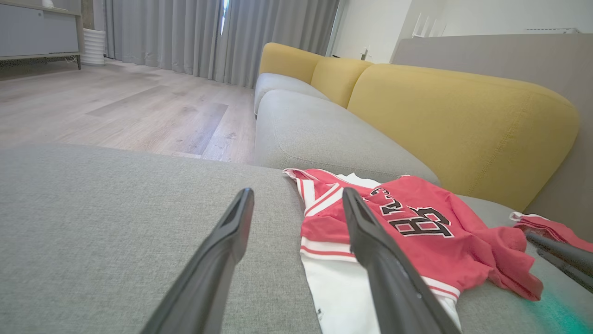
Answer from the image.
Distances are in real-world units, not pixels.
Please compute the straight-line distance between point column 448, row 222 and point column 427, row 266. Around 0.11 meters, point to point.
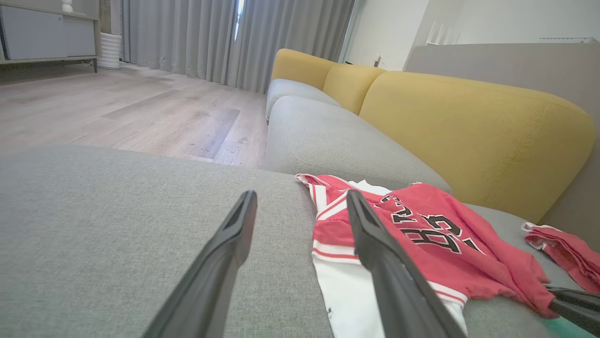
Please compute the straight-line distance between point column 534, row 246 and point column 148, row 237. Around 0.58 meters, point to point.
